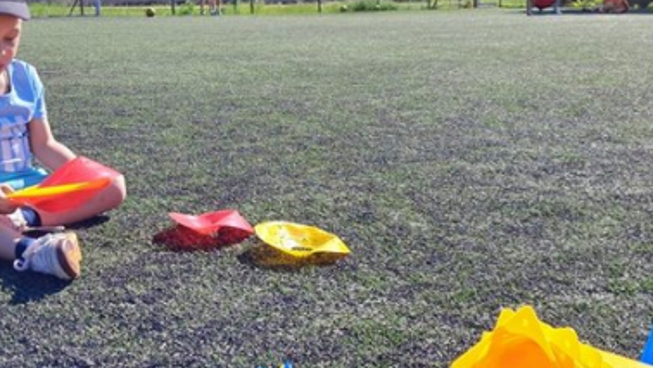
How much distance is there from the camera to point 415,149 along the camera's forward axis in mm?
4531

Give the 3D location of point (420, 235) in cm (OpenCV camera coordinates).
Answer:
(32, 18, 302)

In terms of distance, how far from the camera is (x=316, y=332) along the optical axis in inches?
86.6

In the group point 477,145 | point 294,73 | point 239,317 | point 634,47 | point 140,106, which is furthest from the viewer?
point 634,47

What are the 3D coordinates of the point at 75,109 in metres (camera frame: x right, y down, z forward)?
(-1.72, -0.51, 5.99)

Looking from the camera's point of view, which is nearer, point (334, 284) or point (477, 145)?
point (334, 284)

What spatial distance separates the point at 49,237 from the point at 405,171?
6.00 feet

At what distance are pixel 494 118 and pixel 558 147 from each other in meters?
1.02

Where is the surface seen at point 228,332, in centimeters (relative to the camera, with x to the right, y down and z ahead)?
(-25, 38, 221)

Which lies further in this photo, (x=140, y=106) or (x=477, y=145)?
(x=140, y=106)

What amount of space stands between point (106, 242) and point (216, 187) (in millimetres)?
834

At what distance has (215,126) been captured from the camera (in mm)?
5246

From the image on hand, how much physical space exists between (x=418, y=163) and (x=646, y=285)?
5.86 ft

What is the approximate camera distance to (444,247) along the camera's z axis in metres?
2.88

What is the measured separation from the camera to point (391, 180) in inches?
151

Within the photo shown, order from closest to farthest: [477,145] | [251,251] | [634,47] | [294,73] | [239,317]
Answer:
[239,317] → [251,251] → [477,145] → [294,73] → [634,47]

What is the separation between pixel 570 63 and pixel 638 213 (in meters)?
5.98

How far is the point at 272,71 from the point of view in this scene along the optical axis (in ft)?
27.6

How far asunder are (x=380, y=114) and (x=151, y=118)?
147 centimetres

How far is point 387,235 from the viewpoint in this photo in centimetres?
303

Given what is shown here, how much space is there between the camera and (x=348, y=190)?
144 inches

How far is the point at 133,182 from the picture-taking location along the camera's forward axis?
3875 millimetres
